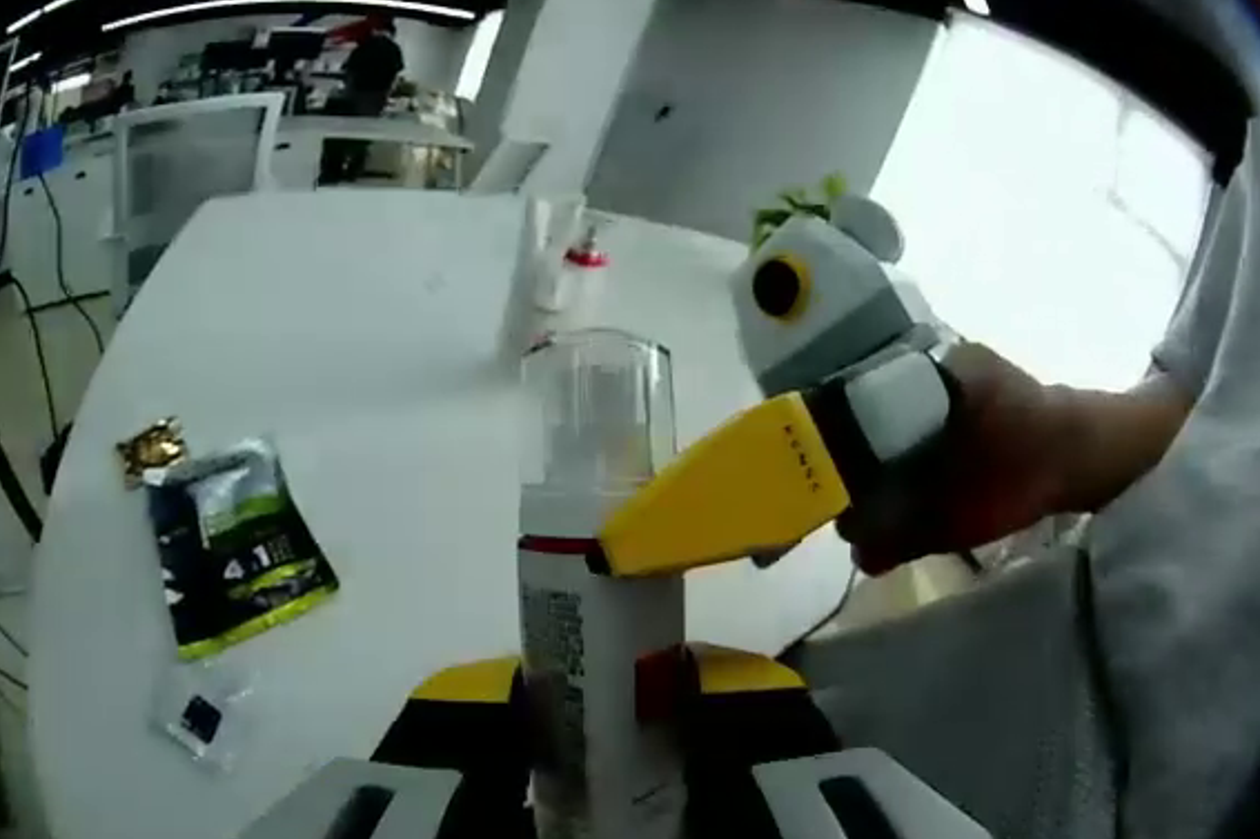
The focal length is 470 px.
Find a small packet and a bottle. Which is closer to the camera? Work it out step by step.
Small packet: pixel (241, 559), depth ≈ 21.8 cm
Bottle: pixel (604, 637), depth ≈ 8.2 cm
Compare the depths: 8.2 < 21.8
Closer: bottle
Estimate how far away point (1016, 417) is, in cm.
12.6
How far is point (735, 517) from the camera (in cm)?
7.7
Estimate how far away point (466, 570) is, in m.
0.282
